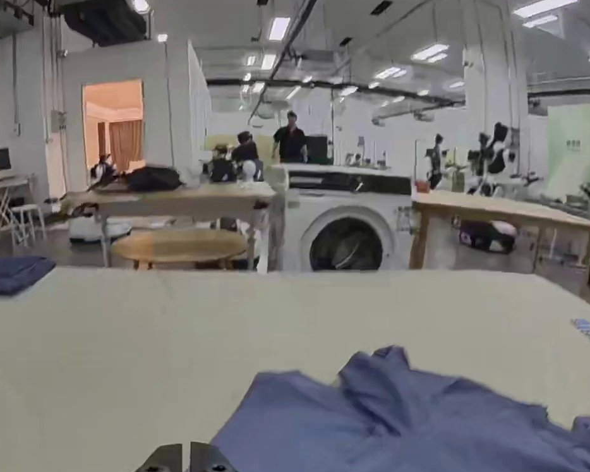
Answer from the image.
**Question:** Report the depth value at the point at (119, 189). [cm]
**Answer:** around 156.4 cm

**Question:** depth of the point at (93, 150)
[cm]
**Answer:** around 578.1 cm

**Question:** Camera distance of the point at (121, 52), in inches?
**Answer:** around 213.8 in

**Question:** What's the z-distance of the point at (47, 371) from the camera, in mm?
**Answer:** around 417 mm

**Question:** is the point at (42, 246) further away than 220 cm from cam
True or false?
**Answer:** true

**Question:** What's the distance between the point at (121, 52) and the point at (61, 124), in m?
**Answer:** around 1.720 m

